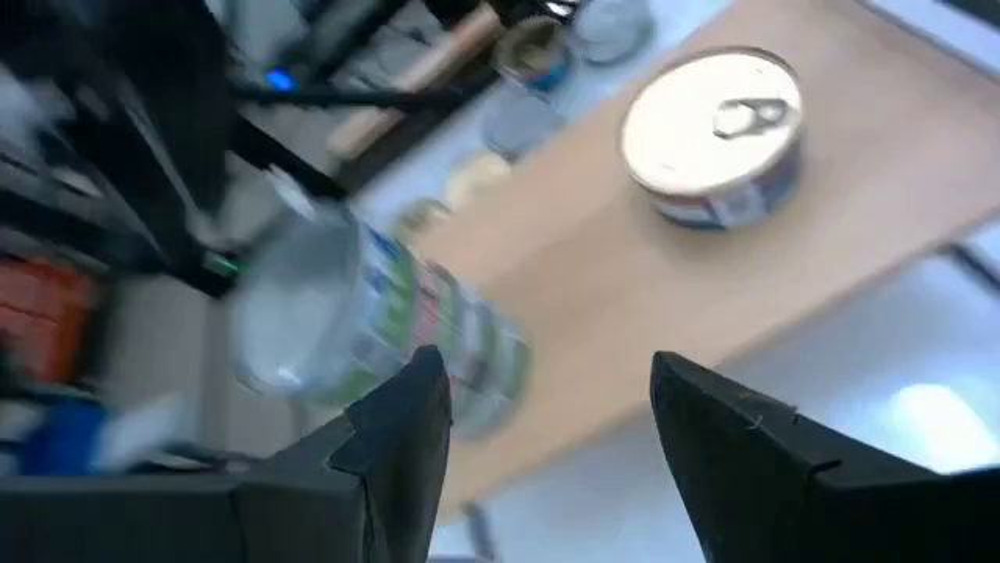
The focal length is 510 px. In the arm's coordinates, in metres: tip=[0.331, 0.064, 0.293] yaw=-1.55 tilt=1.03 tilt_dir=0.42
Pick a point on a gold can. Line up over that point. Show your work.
Gold can: pixel (714, 133)
Spot straight below the gripper: (715, 478)
Gap right in the image ≈ 0.039 m
Gap up in the image ≈ 0.141 m
Image right, in the arm's axes = (cos(yaw), sin(yaw)) = (cos(-1.55), sin(-1.55)) = (0.021, -1.000)
Image up, in the arm's axes = (-sin(yaw), cos(yaw)) = (1.000, 0.021)
Move = gap right × image right + gap up × image up = 0.039 × (0.021, -1.000) + 0.141 × (1.000, 0.021) = (0.142, -0.036) m
Target = tip + move = (0.331, 0.064) + (0.142, -0.036) = (0.473, 0.028) m
Distance to move = √(0.142² + (-0.036)²) = 0.146 m
Lined up to begin with (within 0.02 m)? 0.146 ≥ 0.02, so no
